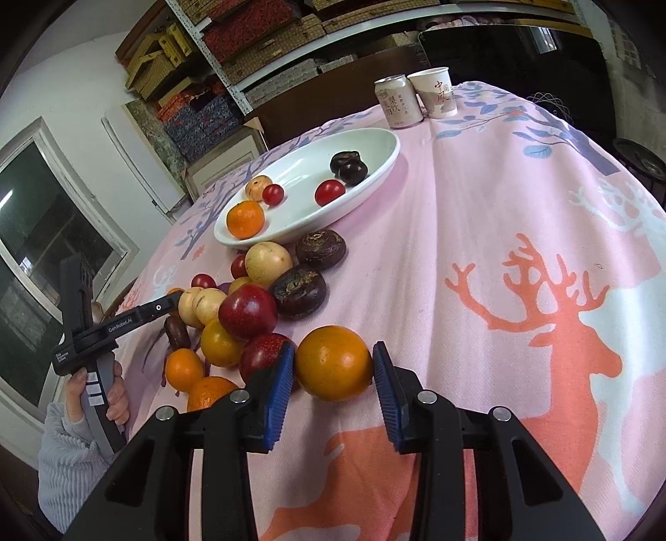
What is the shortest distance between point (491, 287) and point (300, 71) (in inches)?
51.36

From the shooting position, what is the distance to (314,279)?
18.6 centimetres

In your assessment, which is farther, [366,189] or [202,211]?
[202,211]

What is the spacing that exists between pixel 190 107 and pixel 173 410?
1.749 metres

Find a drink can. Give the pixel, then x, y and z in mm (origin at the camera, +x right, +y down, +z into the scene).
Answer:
(397,106), at (101, -285, 331)

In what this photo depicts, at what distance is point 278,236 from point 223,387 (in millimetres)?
131

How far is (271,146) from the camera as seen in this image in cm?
116.2

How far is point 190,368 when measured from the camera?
0.176 meters

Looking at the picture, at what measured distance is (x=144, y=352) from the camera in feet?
0.902

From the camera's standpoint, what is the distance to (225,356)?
0.171 metres

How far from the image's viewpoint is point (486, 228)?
0.156 metres

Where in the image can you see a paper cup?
(434,92)

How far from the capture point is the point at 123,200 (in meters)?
1.023

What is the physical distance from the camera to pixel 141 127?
1.032 meters

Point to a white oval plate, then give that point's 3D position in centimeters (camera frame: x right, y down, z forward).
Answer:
(312, 167), at (-3.4, -18.2, 37.1)

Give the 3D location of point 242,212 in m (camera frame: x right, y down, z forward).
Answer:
(-0.105, -0.081, 0.272)

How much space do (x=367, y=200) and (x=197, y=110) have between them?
5.165 ft

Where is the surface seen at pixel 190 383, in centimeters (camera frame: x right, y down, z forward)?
(-11.6, 8.0, 17.3)

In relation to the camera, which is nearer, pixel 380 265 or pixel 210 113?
pixel 380 265
